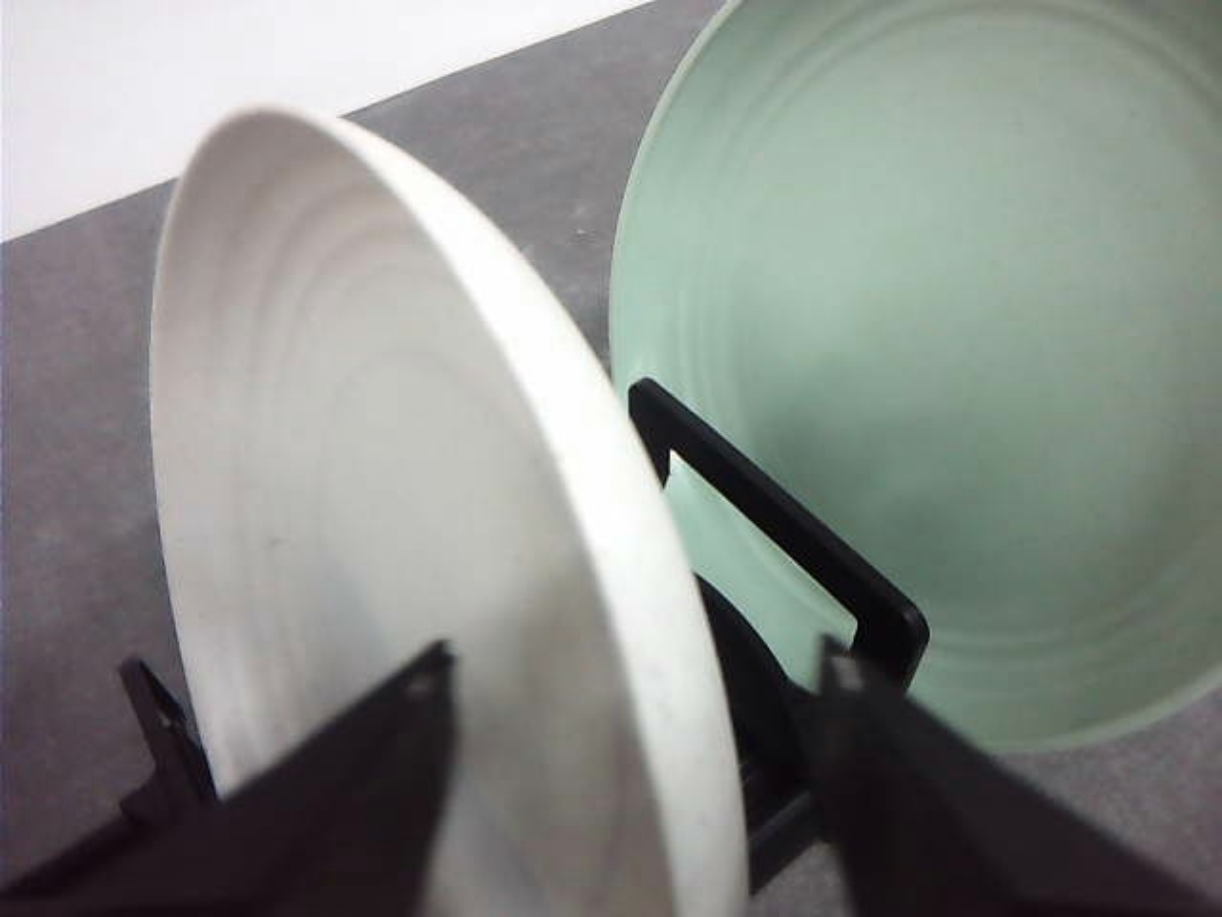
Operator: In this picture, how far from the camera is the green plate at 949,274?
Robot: That's 22.3 centimetres.
